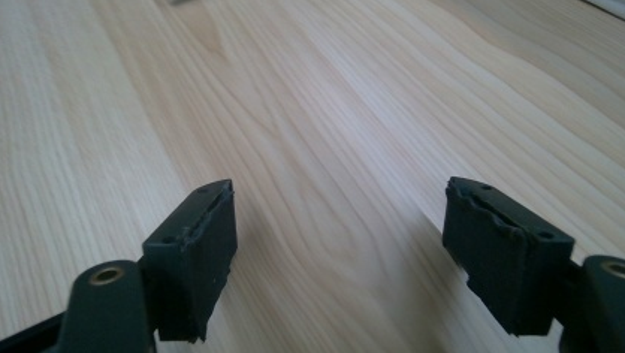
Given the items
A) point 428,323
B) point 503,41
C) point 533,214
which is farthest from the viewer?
point 503,41

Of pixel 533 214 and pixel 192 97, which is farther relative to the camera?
pixel 192 97

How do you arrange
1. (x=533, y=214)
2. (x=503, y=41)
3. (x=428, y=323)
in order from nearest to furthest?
(x=533, y=214) < (x=428, y=323) < (x=503, y=41)

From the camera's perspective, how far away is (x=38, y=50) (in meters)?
0.15

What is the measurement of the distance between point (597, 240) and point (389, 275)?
7.0cm

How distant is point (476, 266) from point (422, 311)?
1.08 inches

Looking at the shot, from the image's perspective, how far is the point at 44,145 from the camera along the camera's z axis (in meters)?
0.12

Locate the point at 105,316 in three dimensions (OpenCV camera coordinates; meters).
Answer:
(-0.032, 0.021, 0.049)

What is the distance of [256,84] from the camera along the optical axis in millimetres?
135

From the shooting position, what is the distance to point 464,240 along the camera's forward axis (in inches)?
3.11

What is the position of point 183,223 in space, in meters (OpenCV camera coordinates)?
(-0.027, 0.010, 0.067)

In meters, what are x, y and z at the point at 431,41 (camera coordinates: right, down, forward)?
(0.054, -0.062, 0.148)

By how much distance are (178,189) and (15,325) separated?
0.06 meters

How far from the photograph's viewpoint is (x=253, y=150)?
0.12m

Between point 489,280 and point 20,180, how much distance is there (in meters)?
0.15

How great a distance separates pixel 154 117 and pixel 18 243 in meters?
0.06

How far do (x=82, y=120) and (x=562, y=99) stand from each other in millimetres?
194

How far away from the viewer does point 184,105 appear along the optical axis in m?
0.13

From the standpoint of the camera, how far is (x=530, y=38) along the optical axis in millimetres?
149

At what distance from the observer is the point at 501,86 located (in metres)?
0.14

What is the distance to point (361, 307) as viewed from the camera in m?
0.10

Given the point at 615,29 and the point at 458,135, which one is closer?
the point at 458,135

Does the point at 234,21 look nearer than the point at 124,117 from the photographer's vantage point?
No
